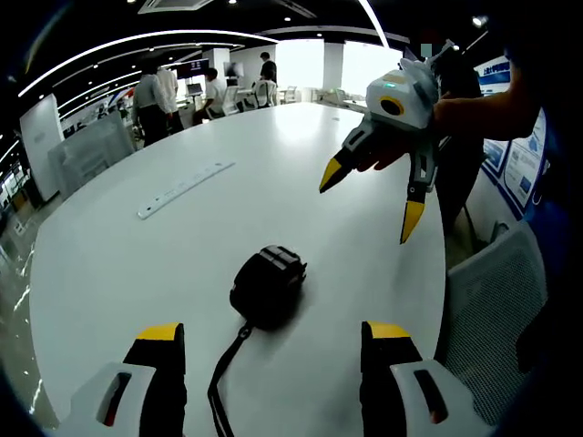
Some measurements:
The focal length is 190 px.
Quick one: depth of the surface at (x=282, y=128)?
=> roughly 78.0 centimetres
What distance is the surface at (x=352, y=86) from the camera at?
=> roughly 384.1 centimetres
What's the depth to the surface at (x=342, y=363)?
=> roughly 17.5 centimetres
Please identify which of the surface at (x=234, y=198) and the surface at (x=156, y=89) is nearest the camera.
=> the surface at (x=234, y=198)
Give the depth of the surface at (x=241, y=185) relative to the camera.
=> roughly 42.5 centimetres
